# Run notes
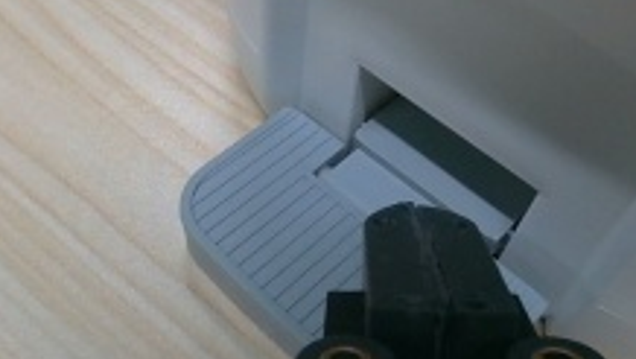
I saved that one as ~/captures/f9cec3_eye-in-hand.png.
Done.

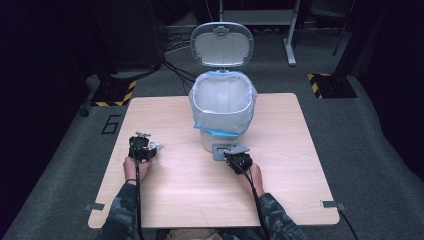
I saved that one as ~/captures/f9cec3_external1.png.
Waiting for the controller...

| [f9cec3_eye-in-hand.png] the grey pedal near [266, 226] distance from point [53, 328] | 4.2 cm. |
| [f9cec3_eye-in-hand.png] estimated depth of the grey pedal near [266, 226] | 12.0 cm. |
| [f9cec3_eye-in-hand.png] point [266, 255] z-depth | 11.6 cm. |
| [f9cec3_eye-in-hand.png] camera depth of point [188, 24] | 17.5 cm. |
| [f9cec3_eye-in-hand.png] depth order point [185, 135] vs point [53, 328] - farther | Point [185, 135]. |
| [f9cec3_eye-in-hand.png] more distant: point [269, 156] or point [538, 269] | Point [269, 156]. |
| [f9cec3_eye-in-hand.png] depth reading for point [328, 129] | 13.5 cm. |
